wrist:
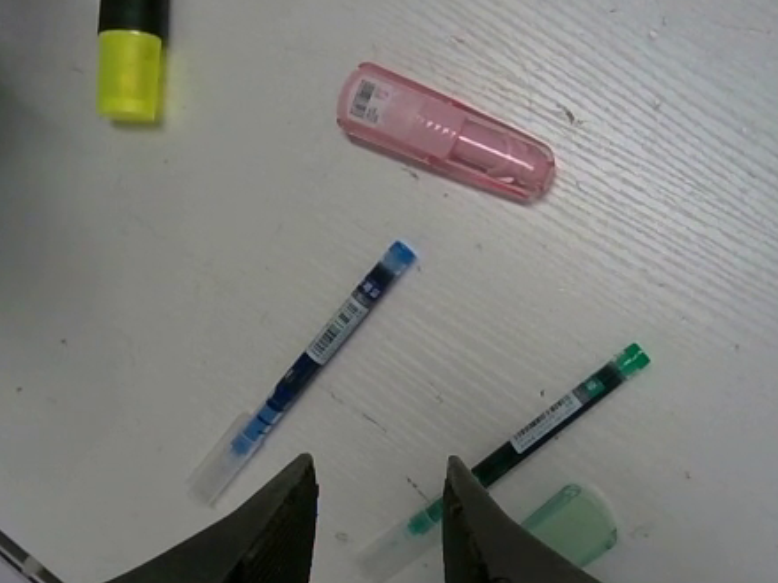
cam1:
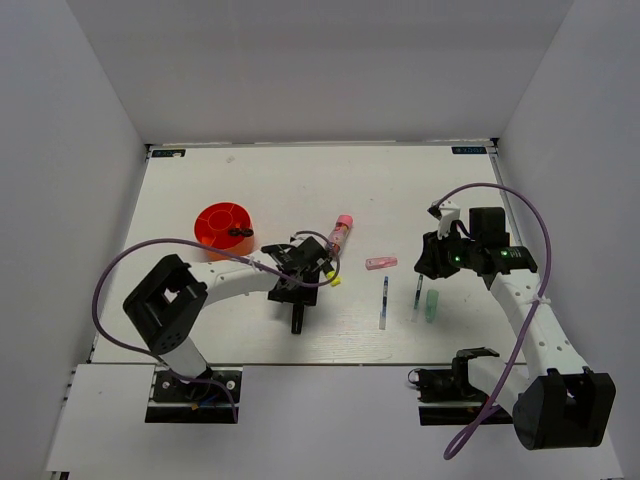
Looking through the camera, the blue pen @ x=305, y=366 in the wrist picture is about 28 centimetres away.
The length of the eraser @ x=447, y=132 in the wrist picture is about 9 centimetres.
